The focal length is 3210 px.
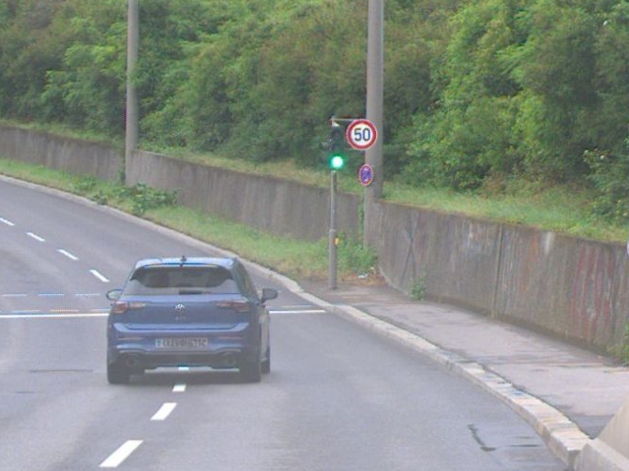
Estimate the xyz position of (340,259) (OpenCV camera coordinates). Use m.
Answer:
(0.54, 0.48, 65.10)

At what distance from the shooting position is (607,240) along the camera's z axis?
43800 mm

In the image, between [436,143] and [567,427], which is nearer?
[567,427]

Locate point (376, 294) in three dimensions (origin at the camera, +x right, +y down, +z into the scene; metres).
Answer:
(1.14, 1.07, 59.14)

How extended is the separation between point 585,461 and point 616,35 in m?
25.7

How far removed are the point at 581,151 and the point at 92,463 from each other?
105 ft

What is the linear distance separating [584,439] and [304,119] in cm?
5236

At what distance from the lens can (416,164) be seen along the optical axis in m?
70.7

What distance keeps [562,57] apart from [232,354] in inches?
615

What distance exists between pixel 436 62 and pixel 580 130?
46.8 ft

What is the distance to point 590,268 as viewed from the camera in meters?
45.0

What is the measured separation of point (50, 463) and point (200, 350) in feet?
42.2

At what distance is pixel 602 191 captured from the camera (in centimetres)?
5501

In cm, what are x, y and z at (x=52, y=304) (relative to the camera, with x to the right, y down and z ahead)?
(-466, 123, 5727)

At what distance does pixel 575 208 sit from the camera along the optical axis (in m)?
48.3

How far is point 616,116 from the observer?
50038mm

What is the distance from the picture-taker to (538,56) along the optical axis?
52.2 meters

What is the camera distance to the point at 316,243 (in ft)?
223

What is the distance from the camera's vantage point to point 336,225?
7241 centimetres
